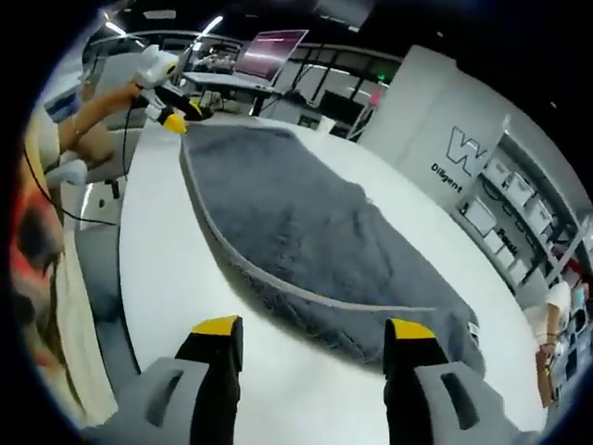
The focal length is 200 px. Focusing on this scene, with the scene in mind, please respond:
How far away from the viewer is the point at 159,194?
18.6 cm

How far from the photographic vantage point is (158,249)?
0.140 m

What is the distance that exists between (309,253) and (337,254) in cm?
3.9

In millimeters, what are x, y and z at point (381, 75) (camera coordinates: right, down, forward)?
(1374, -2896, 2611)

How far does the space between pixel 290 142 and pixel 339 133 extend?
246.9cm

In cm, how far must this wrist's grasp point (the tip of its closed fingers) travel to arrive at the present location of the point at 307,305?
3.1

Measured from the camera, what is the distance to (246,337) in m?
0.124

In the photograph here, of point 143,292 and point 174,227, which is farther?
point 174,227

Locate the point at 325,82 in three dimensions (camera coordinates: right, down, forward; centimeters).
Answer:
(40.2, -327.0, 342.7)

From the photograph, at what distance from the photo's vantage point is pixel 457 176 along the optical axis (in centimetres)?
194.1

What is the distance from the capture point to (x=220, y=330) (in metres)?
0.081

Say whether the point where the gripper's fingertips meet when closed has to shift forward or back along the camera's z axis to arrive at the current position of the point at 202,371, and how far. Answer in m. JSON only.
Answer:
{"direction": "back", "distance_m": 0.076}

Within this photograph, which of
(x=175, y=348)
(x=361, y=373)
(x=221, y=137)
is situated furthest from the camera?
(x=221, y=137)

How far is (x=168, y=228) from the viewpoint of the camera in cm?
16.0

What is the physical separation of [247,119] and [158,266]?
2.047ft

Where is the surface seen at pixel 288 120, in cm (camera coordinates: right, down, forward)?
(-22.9, -134.3, 212.5)

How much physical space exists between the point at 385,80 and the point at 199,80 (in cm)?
369.3

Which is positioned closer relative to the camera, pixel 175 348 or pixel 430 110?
pixel 175 348

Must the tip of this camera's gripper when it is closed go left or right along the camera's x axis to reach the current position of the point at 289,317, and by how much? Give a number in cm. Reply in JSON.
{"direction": "left", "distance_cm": 2.6}

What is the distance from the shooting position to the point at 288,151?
0.426m

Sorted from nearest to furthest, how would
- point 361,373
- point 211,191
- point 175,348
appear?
point 175,348 < point 361,373 < point 211,191

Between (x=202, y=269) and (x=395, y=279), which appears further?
(x=395, y=279)

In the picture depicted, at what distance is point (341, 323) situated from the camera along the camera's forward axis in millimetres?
156

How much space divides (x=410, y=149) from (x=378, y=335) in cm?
274.7

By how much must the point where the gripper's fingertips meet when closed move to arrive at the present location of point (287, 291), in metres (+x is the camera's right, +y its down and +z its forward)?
(-0.028, -0.005, 0.031)

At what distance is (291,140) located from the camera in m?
0.509

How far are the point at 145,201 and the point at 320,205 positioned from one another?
0.801 feet
